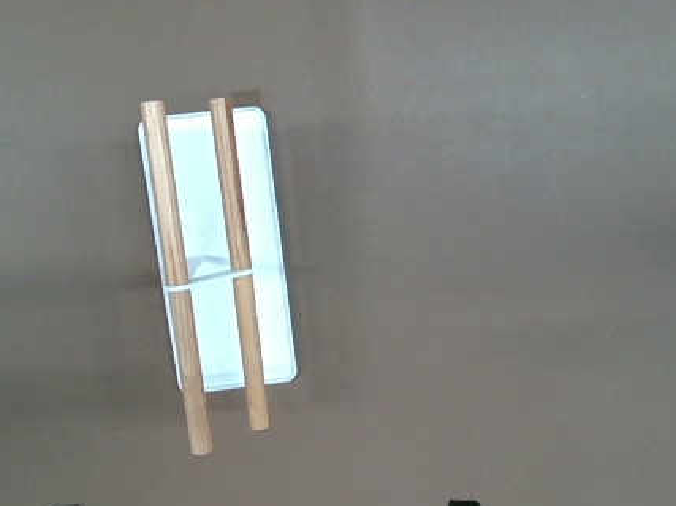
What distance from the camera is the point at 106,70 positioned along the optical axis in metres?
0.496

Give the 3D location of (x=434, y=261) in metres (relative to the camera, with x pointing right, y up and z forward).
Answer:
(0.085, -0.008, 0.548)

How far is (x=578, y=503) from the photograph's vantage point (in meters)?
0.598

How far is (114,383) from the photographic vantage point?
531mm

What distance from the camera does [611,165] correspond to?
555 mm

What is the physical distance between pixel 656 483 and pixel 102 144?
607 millimetres

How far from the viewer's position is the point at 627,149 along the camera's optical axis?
1.819ft

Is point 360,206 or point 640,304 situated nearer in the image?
point 360,206

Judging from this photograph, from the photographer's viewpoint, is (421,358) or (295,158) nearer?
(295,158)

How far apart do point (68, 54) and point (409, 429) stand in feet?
1.438

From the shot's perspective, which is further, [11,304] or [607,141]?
[607,141]

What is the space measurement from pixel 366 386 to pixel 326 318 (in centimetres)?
7.4

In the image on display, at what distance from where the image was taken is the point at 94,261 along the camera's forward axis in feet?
1.690

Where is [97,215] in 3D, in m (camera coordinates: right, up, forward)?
(-0.204, 0.031, 0.510)

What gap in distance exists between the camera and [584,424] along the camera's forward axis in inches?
23.08

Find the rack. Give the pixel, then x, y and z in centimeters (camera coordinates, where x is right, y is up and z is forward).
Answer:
[212, 274], at (-10.5, -1.8, 50.8)

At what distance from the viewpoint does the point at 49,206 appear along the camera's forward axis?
0.505 meters

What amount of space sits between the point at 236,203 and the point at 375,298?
0.181 meters
